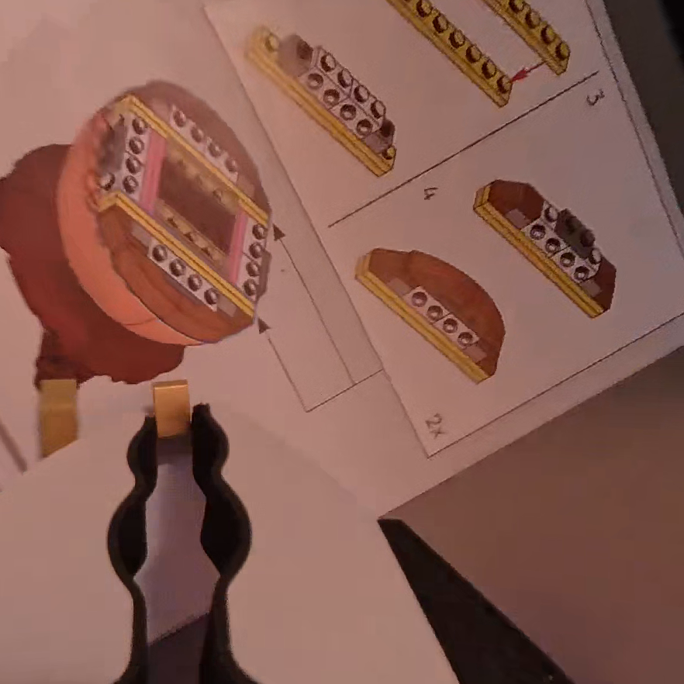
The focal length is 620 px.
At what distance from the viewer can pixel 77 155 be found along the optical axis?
0.141 metres

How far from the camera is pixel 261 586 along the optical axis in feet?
0.256

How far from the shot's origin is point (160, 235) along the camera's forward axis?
146mm

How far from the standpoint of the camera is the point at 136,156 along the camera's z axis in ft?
0.476

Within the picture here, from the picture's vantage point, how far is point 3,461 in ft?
0.428

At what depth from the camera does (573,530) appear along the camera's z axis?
175 mm

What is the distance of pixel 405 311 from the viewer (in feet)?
0.538
